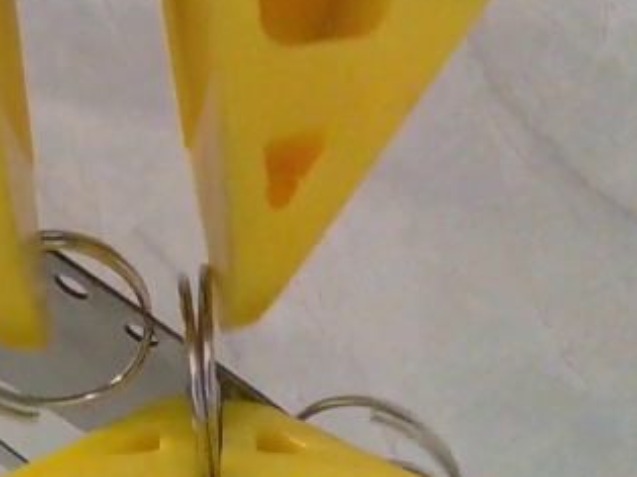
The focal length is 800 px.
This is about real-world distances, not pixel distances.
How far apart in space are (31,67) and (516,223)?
25.1 cm

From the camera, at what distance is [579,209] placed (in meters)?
0.374

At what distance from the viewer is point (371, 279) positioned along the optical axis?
1.156ft

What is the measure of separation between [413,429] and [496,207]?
11.0 cm

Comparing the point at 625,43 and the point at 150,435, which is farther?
the point at 625,43

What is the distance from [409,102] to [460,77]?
1.164 feet

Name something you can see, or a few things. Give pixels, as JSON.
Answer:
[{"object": "keyring", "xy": [203, 340]}, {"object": "key", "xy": [89, 360]}]

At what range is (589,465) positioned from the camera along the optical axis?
32.3 centimetres

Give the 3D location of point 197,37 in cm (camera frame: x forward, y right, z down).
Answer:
(6.8, -1.1, -1.8)

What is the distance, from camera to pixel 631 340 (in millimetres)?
347

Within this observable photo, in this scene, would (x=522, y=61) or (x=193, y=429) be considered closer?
(x=193, y=429)

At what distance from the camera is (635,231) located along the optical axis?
1.218 ft

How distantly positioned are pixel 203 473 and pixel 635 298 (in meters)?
0.314

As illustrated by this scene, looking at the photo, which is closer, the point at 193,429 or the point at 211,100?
the point at 211,100

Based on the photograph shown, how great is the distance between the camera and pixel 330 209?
0.065 meters

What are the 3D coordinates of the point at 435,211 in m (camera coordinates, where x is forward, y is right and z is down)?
(0.370, 0.052, -0.013)

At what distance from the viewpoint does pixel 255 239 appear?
0.064 meters

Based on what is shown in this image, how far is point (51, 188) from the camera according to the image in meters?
0.362
